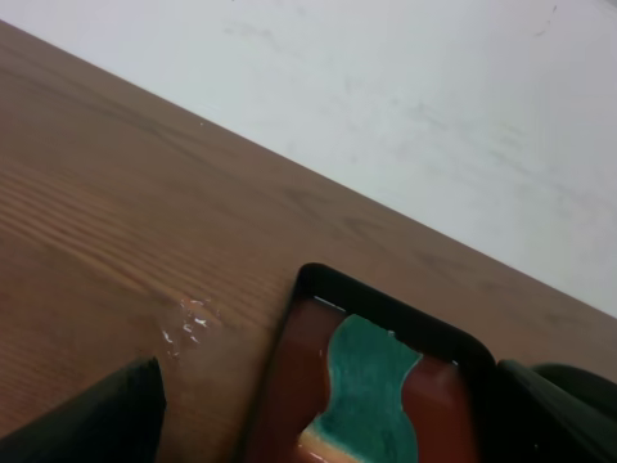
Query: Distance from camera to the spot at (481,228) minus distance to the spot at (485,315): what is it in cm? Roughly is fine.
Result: 13 cm.
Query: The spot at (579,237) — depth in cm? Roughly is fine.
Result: 61 cm.
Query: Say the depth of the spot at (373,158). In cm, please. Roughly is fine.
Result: 58 cm.
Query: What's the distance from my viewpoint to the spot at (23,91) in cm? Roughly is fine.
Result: 47 cm.
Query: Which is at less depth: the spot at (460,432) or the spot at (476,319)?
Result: The spot at (460,432).
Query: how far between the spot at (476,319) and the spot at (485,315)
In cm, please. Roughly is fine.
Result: 2 cm.
